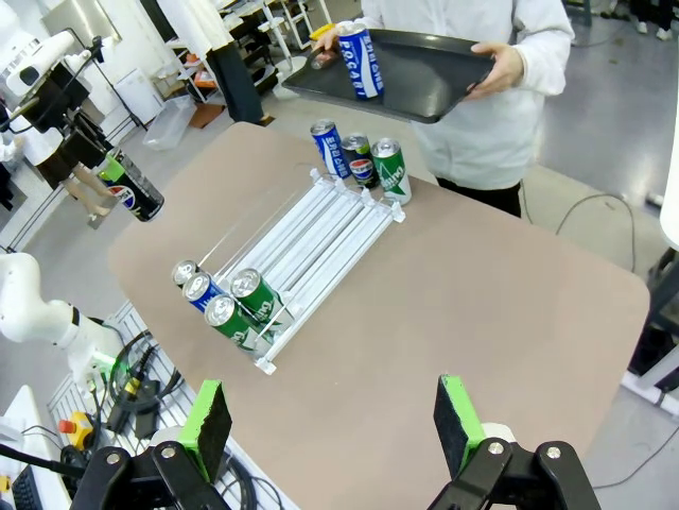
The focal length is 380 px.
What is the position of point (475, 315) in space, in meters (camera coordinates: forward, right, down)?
(0.566, 0.209, 0.081)

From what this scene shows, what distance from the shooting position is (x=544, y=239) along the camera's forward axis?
59.3 cm

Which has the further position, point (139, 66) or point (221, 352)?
point (139, 66)

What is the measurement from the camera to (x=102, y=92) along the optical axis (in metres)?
3.279

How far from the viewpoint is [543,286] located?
551mm

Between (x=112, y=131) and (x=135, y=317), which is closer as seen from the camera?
(x=135, y=317)

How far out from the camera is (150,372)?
0.887 m

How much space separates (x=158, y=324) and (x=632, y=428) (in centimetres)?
161.1

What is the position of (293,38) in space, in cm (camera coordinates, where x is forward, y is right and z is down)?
(319.4, -44.2, -210.6)

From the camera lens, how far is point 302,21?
3.199 m

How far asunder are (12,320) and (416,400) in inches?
32.93

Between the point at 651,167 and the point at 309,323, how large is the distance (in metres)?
2.069

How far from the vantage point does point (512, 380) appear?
1.614 feet

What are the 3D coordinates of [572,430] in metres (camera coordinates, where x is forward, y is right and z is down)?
(0.424, 0.317, 0.230)

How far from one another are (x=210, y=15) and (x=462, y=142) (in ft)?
6.268

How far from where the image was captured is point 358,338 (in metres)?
0.606

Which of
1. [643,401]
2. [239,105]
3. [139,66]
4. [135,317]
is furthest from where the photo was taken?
[139,66]

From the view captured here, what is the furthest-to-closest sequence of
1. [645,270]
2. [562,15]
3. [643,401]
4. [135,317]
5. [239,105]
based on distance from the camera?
[239,105], [645,270], [643,401], [135,317], [562,15]

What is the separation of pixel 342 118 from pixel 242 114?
0.679 meters

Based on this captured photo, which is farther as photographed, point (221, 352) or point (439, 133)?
point (439, 133)

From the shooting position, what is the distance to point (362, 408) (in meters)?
0.540

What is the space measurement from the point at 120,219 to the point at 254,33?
6.263ft

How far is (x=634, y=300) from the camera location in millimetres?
483
